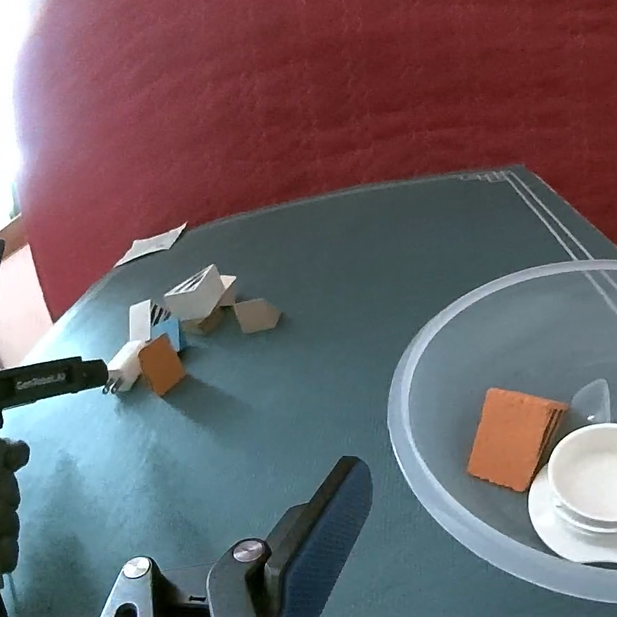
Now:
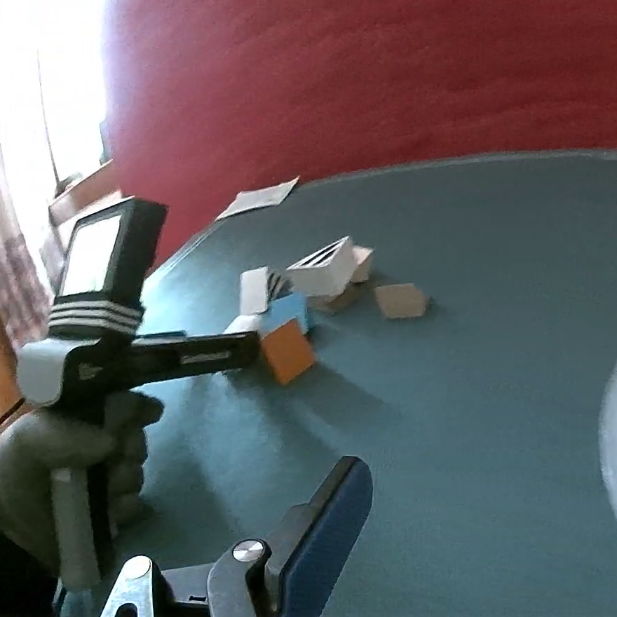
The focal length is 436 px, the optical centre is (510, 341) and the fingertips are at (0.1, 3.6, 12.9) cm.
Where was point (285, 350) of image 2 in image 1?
[159, 366]
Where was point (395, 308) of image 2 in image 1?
[251, 323]
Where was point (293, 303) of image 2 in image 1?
[167, 327]
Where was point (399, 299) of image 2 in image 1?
[253, 313]
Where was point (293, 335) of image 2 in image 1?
[166, 353]
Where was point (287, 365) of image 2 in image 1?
[161, 380]
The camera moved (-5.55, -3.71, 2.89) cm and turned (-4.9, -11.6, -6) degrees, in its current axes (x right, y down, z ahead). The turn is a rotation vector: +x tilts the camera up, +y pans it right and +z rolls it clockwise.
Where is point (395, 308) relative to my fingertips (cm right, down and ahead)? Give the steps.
Match in image 1: (251, 323)
Lens distortion: too large to triangulate
Depth by eye ≈ 32.0 cm
Right of the camera ≈ -8.7 cm
Down from the camera ≈ -2.5 cm
From the fingertips = (right, down, depth) − fingertips = (-8.7, -2.5, 32.0) − (0.1, 3.6, 12.9) = (-8.8, -6.1, 19.1) cm
Between the fingers? no
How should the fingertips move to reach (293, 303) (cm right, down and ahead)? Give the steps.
Match in image 1: (167, 327)
Lens distortion: too large to triangulate
Depth by eye ≈ 31.6 cm
Right of the camera ≈ -17.4 cm
Down from the camera ≈ -3.1 cm
From the fingertips = (right, down, depth) − fingertips = (-17.4, -3.1, 31.6) − (0.1, 3.6, 12.9) = (-17.5, -6.7, 18.7) cm
Between the fingers? no
